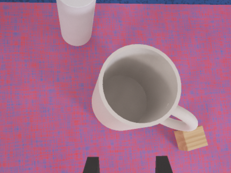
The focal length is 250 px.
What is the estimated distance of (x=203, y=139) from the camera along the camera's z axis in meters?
0.262

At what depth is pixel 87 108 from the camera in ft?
0.903

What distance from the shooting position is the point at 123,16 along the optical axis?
0.305 m

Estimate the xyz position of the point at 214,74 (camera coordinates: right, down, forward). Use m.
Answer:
(0.125, -0.015, 0.308)

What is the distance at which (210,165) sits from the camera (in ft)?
0.929

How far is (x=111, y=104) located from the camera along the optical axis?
27.6cm

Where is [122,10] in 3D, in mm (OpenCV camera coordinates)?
(9, -94, 306)

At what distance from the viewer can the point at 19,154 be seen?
255 millimetres

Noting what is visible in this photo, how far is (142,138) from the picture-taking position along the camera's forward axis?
0.278 metres

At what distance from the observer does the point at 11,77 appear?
0.270m

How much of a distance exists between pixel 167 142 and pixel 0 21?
233 millimetres

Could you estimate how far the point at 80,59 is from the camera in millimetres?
286

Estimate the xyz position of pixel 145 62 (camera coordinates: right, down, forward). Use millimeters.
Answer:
(28, -22, 227)
